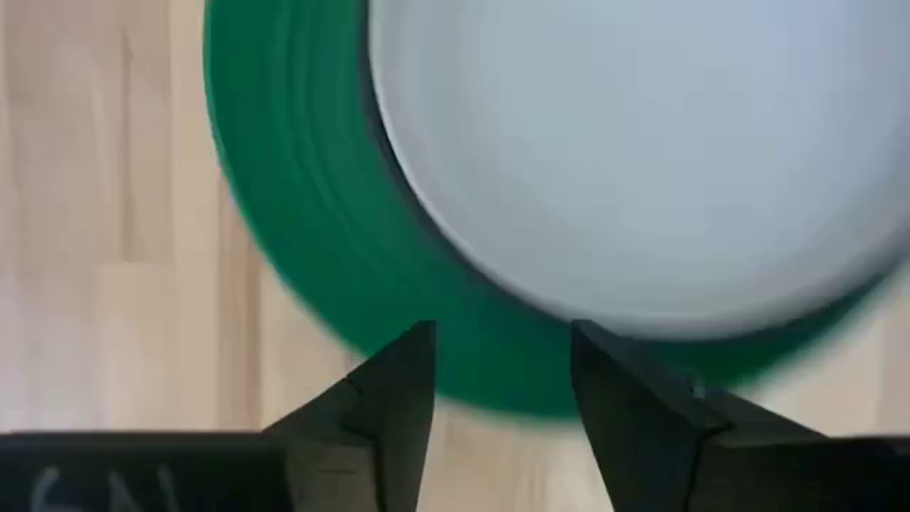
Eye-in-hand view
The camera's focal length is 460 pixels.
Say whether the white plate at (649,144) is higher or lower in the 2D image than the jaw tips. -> In the 2D image, the white plate at (649,144) appears higher than the jaw tips.
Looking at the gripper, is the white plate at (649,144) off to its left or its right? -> With respect to the fingers, the white plate at (649,144) is located on the right.
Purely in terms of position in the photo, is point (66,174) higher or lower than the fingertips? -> Point (66,174) is higher in the photo.
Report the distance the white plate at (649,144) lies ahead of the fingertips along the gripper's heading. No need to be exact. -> The white plate at (649,144) lies ahead of the gripper tips, along the gripper axis, by 7 centimetres.
